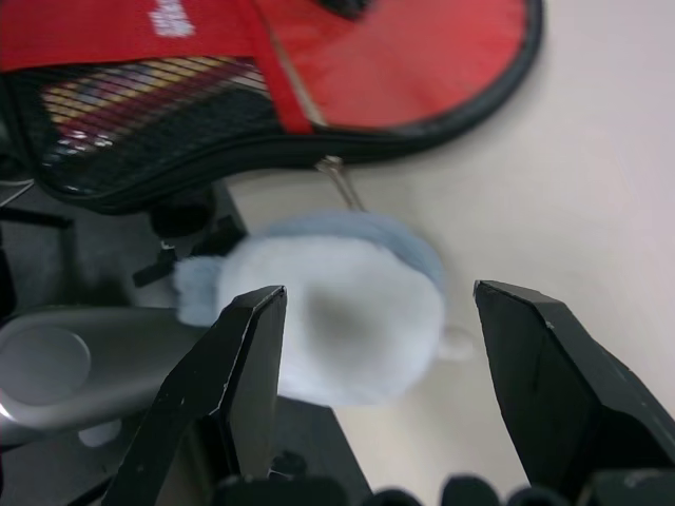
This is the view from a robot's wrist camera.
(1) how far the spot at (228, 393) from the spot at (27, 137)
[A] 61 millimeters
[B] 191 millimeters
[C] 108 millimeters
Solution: [B]
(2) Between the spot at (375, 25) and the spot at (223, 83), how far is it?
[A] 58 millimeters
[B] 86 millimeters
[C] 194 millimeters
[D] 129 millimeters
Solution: [B]
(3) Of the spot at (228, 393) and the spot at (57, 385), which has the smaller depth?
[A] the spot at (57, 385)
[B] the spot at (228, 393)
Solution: [B]
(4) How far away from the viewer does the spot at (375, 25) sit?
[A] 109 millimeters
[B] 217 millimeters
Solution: [B]
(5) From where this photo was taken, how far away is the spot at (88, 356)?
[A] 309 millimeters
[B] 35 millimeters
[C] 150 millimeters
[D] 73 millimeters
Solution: [A]
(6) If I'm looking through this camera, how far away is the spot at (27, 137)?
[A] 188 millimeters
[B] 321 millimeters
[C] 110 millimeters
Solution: [A]
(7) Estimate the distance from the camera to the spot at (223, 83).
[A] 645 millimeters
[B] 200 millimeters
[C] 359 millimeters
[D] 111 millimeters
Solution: [B]
